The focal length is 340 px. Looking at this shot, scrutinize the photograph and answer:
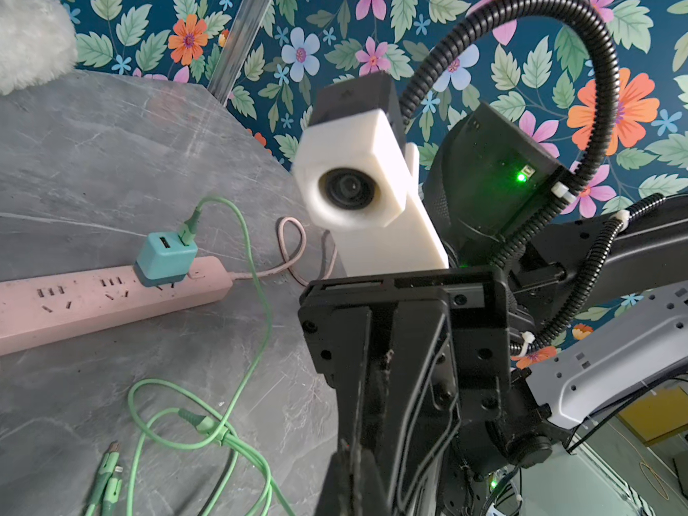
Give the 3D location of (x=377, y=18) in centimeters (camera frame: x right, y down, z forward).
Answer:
(6.3, -41.0, 64.5)

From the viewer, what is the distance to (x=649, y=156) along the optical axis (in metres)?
0.543

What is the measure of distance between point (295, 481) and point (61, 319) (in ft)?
0.771

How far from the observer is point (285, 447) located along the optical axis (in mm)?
337

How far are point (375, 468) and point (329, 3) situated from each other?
76.8 centimetres

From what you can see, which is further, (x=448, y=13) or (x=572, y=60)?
(x=448, y=13)

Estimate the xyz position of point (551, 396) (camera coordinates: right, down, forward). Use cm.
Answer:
(22.6, 14.1, 35.8)

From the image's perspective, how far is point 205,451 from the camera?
29.3 centimetres

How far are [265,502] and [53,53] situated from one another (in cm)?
44.4

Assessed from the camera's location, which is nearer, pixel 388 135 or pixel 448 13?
pixel 388 135

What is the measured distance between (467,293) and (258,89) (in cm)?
76.2

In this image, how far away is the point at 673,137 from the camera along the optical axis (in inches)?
20.62

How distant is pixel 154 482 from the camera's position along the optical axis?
0.848ft

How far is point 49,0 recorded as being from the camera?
1.128 ft

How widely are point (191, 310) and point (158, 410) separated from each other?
0.108 metres

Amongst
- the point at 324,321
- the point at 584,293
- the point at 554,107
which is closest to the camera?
the point at 324,321

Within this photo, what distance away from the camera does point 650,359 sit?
0.308 meters

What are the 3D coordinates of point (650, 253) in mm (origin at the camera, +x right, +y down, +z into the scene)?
(218, -3, 234)

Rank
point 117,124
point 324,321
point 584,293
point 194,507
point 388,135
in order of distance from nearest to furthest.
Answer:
point 388,135 < point 324,321 < point 584,293 < point 194,507 < point 117,124

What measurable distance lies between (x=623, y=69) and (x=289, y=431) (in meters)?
0.683

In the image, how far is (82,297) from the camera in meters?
0.288

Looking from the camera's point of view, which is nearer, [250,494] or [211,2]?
[250,494]

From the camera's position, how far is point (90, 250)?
0.354m
